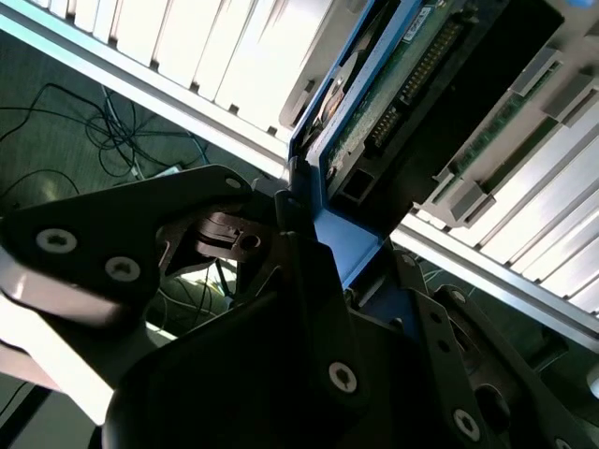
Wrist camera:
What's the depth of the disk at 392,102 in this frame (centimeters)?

The depth is 11cm.

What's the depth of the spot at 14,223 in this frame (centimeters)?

The depth is 7cm.

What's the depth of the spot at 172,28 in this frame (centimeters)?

The depth is 31cm.

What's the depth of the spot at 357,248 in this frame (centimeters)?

The depth is 12cm.

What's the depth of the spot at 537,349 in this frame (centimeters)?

The depth is 150cm.

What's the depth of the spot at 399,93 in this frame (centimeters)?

The depth is 11cm.

